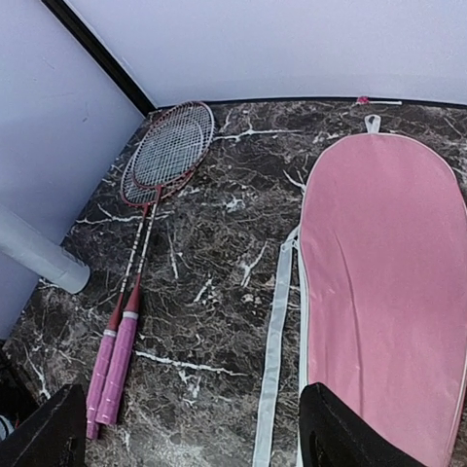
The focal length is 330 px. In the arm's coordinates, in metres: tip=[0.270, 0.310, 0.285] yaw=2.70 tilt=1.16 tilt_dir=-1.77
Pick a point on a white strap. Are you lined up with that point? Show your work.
White strap: at (262, 448)
Spot straight below the gripper: (325, 427)
Gap right in the picture ≈ -0.071 m
Gap up in the picture ≈ -0.014 m
Picture right, in the arm's axes = (cos(yaw), sin(yaw)) = (cos(2.70), sin(2.70)) = (-0.904, 0.427)
Picture up, in the arm's axes = (-sin(yaw), cos(yaw)) = (-0.427, -0.904)
Move = gap right × picture right + gap up × picture up = -0.071 × (-0.904, 0.427) + (-0.014) × (-0.427, -0.904) = (0.070, -0.018) m
Target = tip + move = (0.270, 0.310) + (0.070, -0.018) = (0.340, 0.292) m
Distance to move = √(0.070² + (-0.018)²) = 0.072 m
Lined up (within 0.02 m)? 0.072 ≥ 0.02, so no
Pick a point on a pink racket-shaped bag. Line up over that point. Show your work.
Pink racket-shaped bag: at (380, 242)
Spot straight below the gripper: (325, 427)
Gap right in the picture ≈ 0.104 m
Gap up in the picture ≈ 0.186 m
Picture right, in the arm's axes = (cos(yaw), sin(yaw)) = (cos(2.70), sin(2.70)) = (-0.904, 0.427)
Picture up, in the arm's axes = (-sin(yaw), cos(yaw)) = (-0.427, -0.904)
Move = gap right × picture right + gap up × picture up = 0.104 × (-0.904, 0.427) + 0.186 × (-0.427, -0.904) = (-0.173, -0.124) m
Target = tip + move = (0.270, 0.310) + (-0.173, -0.124) = (0.097, 0.186) m
Distance to move = √((-0.173)² + (-0.124)²) = 0.213 m
Lined up to begin with (within 0.02 m)? 0.213 ≥ 0.02, so no
